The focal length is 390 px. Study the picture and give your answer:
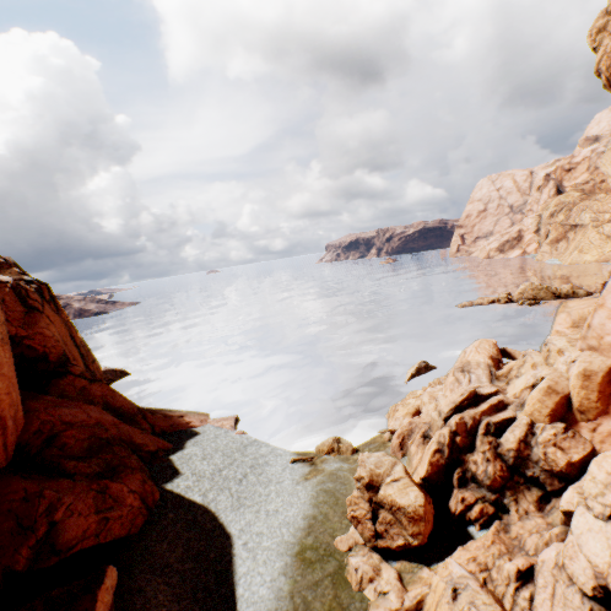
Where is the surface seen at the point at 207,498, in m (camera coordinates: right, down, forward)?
(-4.55, 9.07, 18.81)

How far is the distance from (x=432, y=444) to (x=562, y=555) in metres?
6.93

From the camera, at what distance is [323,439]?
84.0 feet

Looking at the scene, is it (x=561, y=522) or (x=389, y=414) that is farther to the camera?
(x=389, y=414)

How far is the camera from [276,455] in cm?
2400

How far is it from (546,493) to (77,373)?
90.6 ft

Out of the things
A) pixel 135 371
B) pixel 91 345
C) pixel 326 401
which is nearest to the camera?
pixel 326 401

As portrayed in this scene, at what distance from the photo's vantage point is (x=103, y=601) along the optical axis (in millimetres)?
10260

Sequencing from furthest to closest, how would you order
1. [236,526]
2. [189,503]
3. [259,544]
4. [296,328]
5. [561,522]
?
[296,328] → [189,503] → [236,526] → [259,544] → [561,522]

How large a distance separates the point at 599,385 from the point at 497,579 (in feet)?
23.7

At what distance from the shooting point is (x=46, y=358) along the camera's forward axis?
988 inches

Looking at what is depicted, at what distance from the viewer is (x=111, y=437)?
2006 centimetres

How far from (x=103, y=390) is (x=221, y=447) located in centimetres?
937

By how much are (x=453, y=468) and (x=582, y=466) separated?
4496 millimetres

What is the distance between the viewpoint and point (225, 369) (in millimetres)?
45510

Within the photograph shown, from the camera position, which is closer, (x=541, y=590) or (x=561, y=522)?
(x=541, y=590)

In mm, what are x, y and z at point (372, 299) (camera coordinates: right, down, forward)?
(13286, -1148, 76846)

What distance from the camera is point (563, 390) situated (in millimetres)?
14418

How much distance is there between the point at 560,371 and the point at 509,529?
248 inches

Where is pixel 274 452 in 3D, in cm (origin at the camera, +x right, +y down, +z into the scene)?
(-190, 909, 2467)

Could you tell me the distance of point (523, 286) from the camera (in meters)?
54.4

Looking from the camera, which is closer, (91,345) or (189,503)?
(189,503)

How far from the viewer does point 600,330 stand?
1377 centimetres
